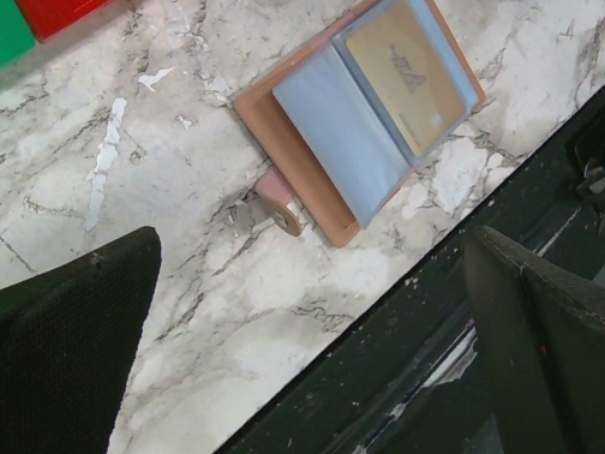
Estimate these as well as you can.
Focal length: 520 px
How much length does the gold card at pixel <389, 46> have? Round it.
around 0.09 m
